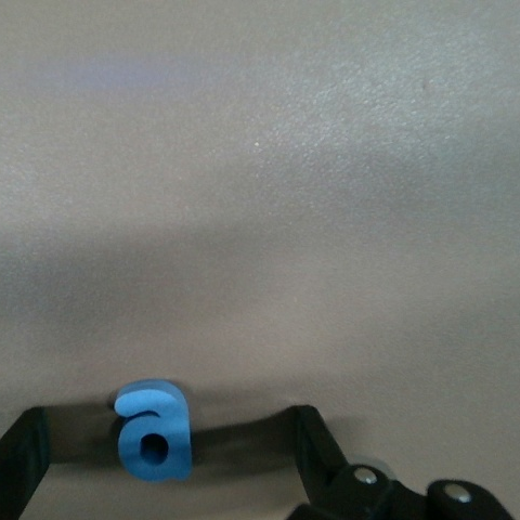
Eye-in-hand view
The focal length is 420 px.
Q1. Can the hand, opened 40 millimeters, get around the small blue letter? (Y/N)
A1. Y

Q2. What's your best estimate of how long the small blue letter is?
A2. about 33 millimeters

Q3. In this picture, how far from the camera is the small blue letter?
A3. about 137 millimeters

